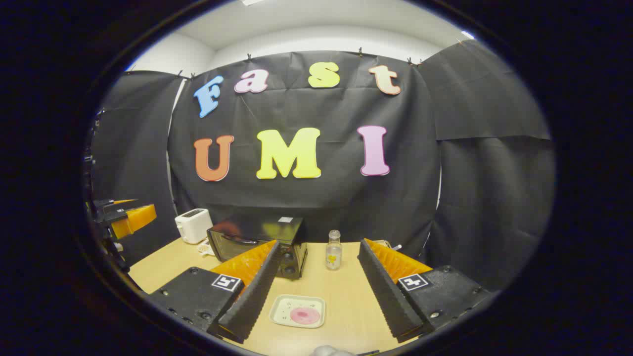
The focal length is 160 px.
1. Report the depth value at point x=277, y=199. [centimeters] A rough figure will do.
82 cm.
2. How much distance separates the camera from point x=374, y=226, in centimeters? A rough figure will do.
80 cm.
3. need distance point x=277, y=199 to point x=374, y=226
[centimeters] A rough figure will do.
55 cm.
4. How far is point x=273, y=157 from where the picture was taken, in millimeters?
809 mm.
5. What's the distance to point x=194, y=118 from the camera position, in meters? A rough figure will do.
0.67 m.
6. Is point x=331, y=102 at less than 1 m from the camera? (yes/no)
Yes.
